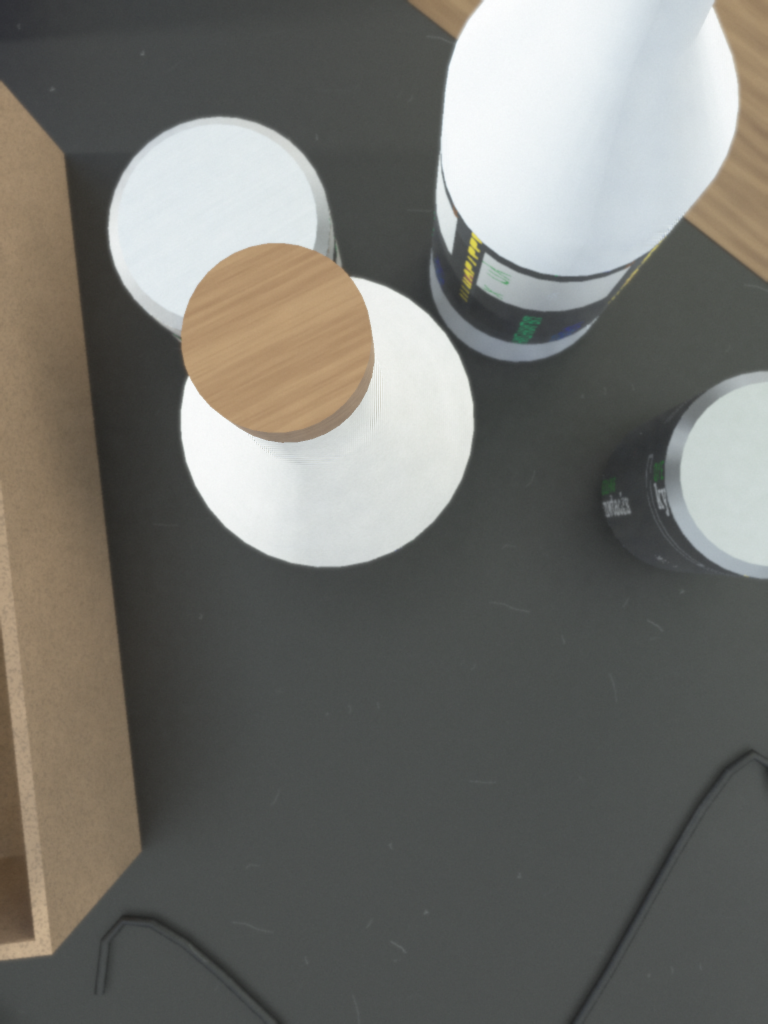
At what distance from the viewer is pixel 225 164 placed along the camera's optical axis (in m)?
0.370

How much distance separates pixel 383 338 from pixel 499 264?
0.099 meters

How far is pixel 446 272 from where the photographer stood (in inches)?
15.94

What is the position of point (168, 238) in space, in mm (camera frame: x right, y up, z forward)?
(-71, 90, 370)

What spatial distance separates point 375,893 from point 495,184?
0.308 metres

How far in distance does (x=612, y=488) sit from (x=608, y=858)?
15.6cm

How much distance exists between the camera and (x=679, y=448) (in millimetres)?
354

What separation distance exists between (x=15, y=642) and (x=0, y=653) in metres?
0.127

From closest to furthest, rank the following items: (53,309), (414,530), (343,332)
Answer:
(343,332) → (414,530) → (53,309)

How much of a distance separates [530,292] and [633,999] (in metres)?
0.301

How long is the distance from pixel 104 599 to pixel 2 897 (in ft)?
0.394

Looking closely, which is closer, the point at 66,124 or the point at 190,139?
the point at 190,139

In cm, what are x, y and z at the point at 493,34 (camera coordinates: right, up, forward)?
(2.6, 11.5, 27.0)

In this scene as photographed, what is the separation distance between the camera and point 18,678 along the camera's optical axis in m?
0.356

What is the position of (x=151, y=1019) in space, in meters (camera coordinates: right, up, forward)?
(-0.098, -0.213, 0.471)

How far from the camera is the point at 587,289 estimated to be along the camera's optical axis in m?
0.347

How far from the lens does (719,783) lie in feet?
1.528

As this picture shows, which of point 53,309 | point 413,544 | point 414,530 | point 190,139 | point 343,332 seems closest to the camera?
point 343,332

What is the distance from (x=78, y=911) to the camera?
0.384m

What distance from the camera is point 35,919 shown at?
35.4 centimetres

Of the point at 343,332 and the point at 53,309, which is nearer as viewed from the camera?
the point at 343,332

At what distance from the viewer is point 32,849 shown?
0.355m

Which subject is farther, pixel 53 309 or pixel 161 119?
pixel 161 119
